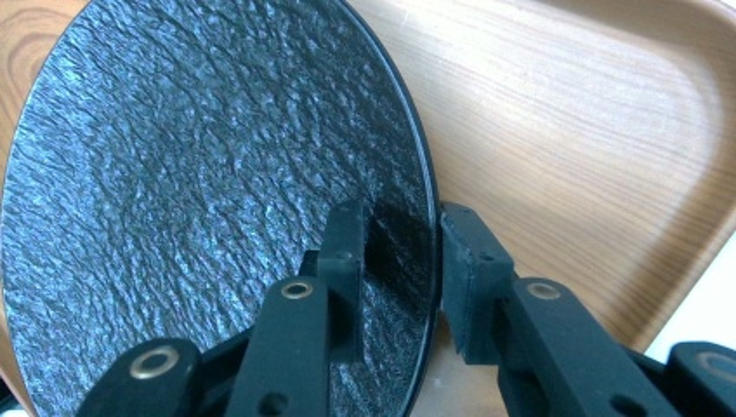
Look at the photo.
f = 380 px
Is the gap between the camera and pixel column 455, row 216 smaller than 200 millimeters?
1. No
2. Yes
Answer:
2
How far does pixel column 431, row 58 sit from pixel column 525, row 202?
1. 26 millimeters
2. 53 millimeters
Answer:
2
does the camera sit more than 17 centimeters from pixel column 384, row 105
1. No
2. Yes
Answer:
1
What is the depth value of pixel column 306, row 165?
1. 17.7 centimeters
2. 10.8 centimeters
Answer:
2
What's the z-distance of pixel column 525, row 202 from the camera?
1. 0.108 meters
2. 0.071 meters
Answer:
1
